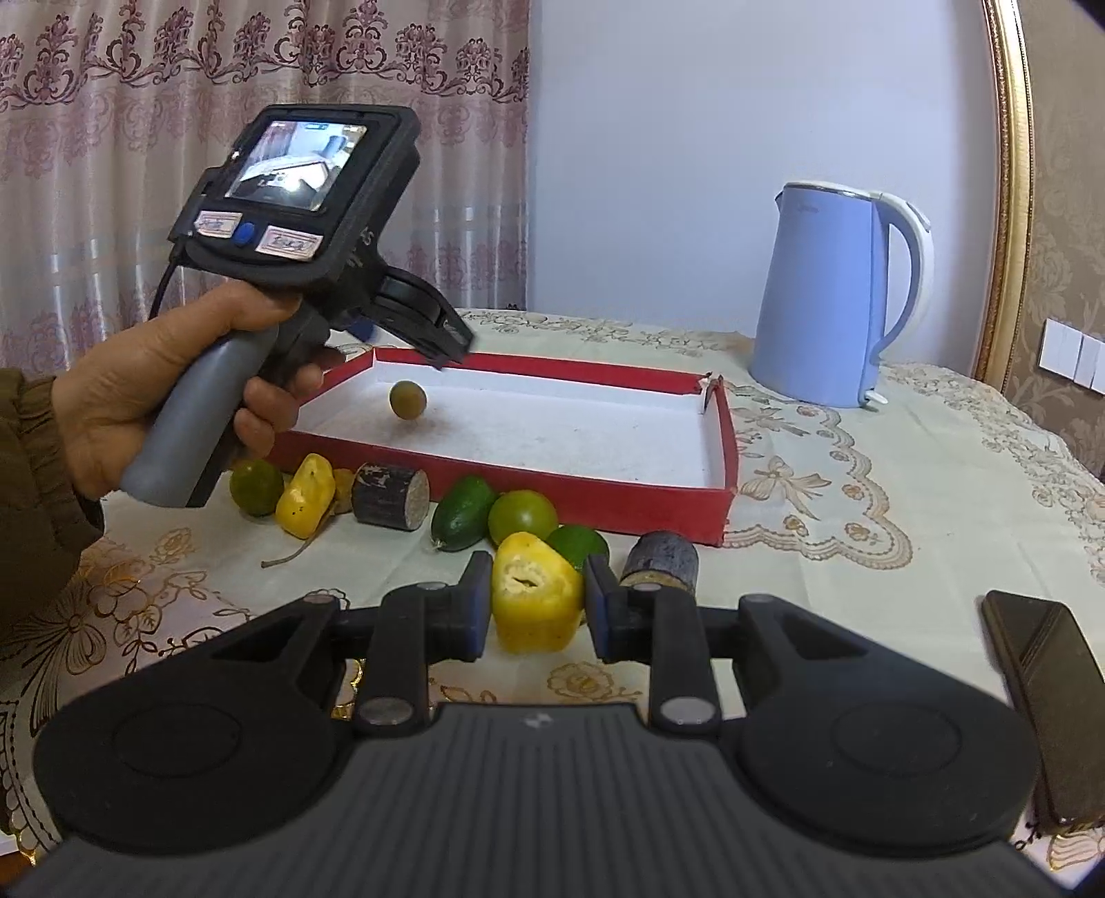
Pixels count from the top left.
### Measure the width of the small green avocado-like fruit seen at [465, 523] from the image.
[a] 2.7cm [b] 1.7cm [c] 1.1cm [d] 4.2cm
[a]

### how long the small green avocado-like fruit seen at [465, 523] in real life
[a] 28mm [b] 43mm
[b]

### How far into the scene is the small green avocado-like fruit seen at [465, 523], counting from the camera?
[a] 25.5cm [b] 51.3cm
[a]

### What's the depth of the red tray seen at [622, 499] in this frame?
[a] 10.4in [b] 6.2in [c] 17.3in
[a]

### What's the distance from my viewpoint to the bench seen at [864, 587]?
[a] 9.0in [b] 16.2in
[a]

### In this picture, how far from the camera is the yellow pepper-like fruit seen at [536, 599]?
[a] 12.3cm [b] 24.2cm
[a]

